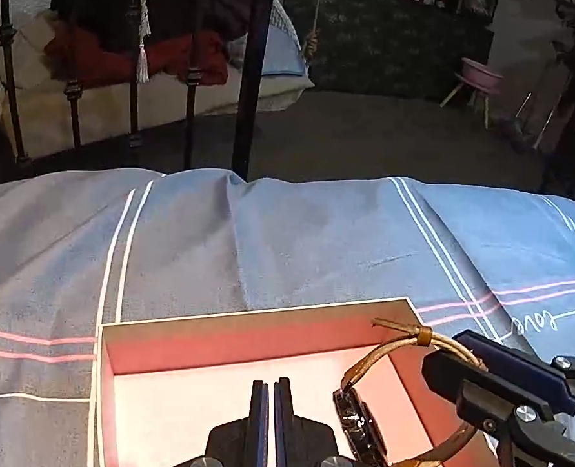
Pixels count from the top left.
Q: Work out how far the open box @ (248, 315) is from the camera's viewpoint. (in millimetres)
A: Around 222mm.
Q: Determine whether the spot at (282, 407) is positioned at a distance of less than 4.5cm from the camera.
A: No.
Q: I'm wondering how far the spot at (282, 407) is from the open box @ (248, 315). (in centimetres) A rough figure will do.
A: Looks like 12cm.
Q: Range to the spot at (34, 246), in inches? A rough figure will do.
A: 11in or so.
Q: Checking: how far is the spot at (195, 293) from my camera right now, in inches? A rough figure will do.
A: The spot at (195, 293) sits about 11in away.
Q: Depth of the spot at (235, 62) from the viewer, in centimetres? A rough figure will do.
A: The depth is 125cm.
